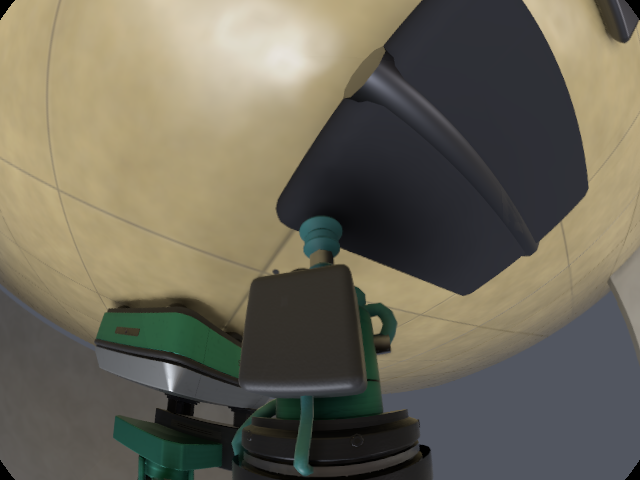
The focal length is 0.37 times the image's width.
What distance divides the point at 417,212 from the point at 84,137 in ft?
1.487

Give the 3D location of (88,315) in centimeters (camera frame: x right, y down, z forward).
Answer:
(-123.7, 40.3, 76.3)

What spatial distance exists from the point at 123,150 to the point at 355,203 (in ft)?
1.112

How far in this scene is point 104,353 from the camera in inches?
17.26

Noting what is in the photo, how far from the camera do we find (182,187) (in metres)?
0.297

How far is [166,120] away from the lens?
0.725ft

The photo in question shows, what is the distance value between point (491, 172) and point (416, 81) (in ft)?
0.267

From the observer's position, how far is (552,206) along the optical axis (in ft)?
0.461

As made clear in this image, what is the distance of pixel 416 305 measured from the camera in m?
0.602

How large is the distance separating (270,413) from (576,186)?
29.3 centimetres

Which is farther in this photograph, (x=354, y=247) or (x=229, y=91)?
(x=229, y=91)

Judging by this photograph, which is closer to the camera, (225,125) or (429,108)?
(429,108)

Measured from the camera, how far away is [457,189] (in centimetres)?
13.1

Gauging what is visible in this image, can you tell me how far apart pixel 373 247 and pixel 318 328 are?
122mm

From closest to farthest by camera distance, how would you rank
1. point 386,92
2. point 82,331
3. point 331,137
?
point 386,92, point 331,137, point 82,331

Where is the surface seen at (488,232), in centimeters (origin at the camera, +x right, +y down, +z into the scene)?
(14.2, -0.6, 16.2)

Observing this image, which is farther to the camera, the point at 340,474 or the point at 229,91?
the point at 229,91

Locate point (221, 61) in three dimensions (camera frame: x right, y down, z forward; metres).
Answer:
(-0.104, -0.189, 0.182)

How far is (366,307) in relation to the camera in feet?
0.312

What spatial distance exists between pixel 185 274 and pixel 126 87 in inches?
15.49

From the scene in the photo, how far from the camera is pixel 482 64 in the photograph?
73 mm

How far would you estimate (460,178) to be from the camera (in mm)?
125

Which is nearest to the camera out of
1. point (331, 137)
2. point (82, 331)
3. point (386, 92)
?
point (386, 92)
